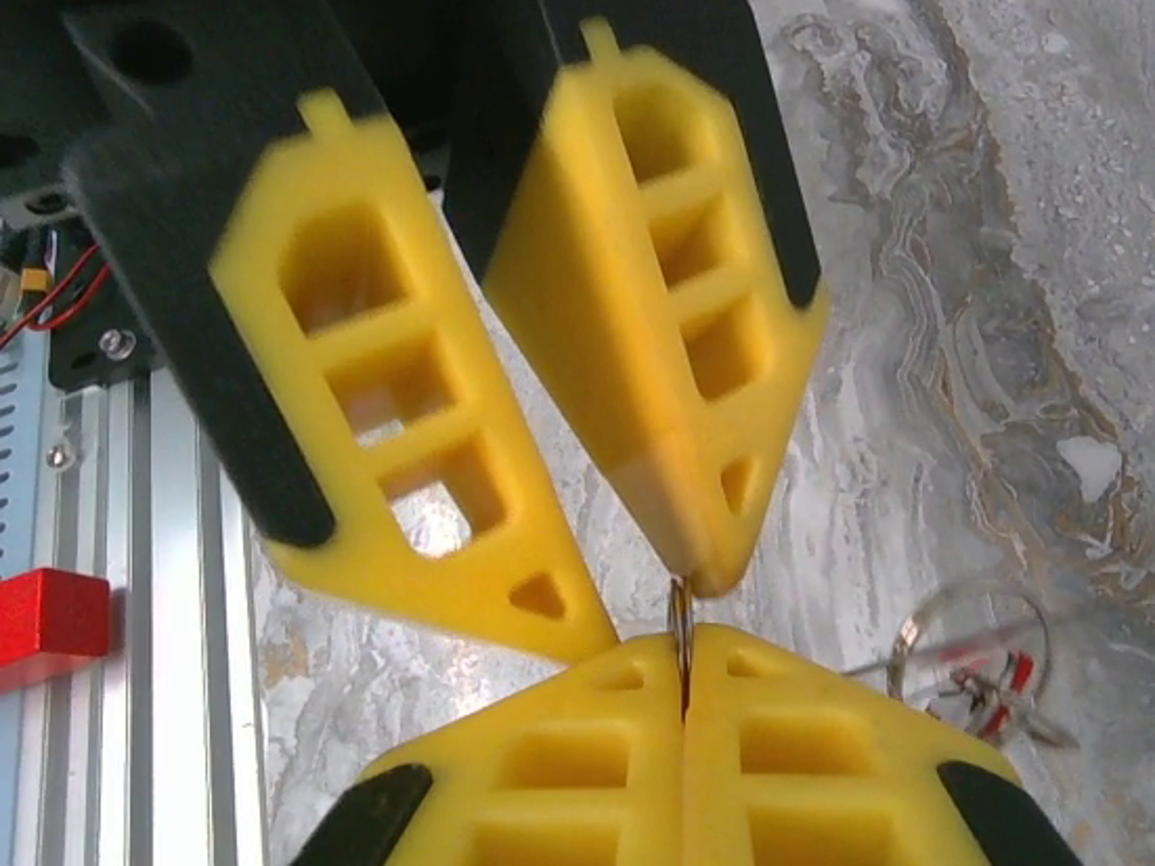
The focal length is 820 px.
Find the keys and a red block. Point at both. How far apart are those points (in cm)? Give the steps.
Keys: at (1015, 680), depth ≈ 24.2 cm
Red block: at (47, 619), depth ≈ 27.4 cm
Difference across the image ≈ 31.4 cm
Depth difference = 27.4 - 24.2 = 3.2 cm
Straight-line distance = √(difference across the image² + depth difference²) = √(31.4² + 3.2²) = 31.6 cm
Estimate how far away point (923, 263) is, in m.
0.304
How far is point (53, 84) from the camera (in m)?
0.076
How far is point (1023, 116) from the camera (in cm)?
32.2
